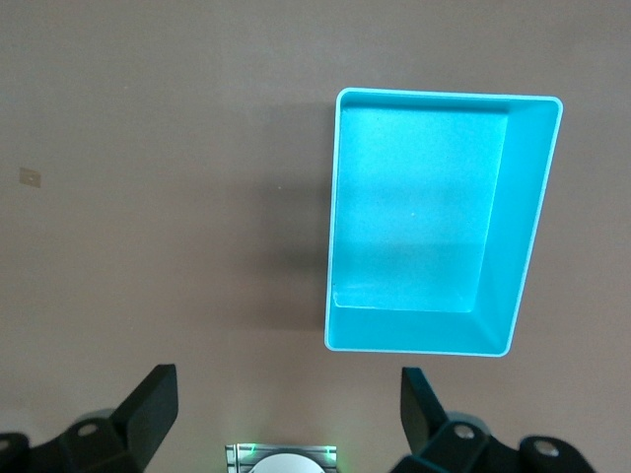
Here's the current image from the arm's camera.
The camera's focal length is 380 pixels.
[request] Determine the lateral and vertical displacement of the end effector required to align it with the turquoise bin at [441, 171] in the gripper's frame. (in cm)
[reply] 18.3 right and 10.8 up
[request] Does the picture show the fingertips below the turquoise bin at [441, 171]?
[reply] yes
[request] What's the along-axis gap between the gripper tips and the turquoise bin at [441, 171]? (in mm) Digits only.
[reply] 371
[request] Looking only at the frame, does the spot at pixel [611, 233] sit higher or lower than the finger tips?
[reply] higher
